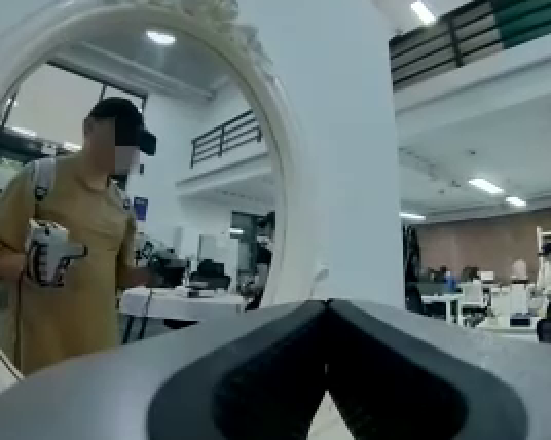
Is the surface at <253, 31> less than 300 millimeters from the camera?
no
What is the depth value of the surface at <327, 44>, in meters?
Depth: 0.682 meters.
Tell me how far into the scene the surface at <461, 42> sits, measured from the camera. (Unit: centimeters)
The depth is 243.1 centimeters.
